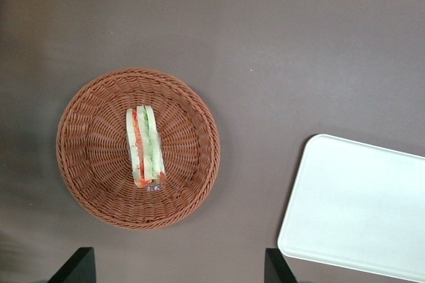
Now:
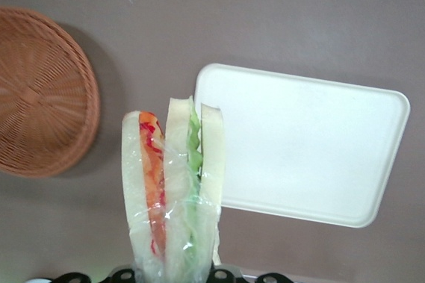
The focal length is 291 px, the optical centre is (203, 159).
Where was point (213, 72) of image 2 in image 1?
[320, 141]
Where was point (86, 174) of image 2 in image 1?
[180, 225]
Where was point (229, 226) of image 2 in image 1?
[312, 279]
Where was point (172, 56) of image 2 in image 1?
[282, 122]
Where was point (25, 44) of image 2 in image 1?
[145, 100]
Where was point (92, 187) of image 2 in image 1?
[184, 238]
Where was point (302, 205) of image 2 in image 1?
[381, 262]
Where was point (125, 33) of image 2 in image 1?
[241, 98]
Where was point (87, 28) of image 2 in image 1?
[206, 90]
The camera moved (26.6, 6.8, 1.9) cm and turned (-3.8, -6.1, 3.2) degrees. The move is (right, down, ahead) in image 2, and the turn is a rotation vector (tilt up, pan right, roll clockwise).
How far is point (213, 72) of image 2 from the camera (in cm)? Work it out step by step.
In image 1: (320, 141)
Lens distortion: small
Without the rotation = (320, 141) rotated by (3.8, 6.1, -3.2) degrees = (357, 112)
Disparity in x = 357 − 213 = 144 px
Pixels from centre = 357 − 203 = 154 px
Depth = (focal length × move right − pixels from centre × move ahead) ÷ disparity = (291 × 26.6 − 154 × 1.9) ÷ 144 = (7740.6 − 292.6) ÷ 144 = 7448 ÷ 144 = 51.7 cm
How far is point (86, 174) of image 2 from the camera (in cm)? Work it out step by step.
In image 1: (180, 225)
Lens distortion: small
Without the rotation = (180, 225) rotated by (3.8, 6.1, -3.2) degrees = (214, 205)
Disparity in x = 214 − 86 = 128 px
Pixels from centre = 214 − 203 = 11 px
Depth = (focal length × move right − pixels from centre × move ahead) ÷ disparity = (291 × 26.6 − 11 × 1.9) ÷ 128 = (7740.6 − 20.9) ÷ 128 = 7719.7 ÷ 128 = 60.3 cm
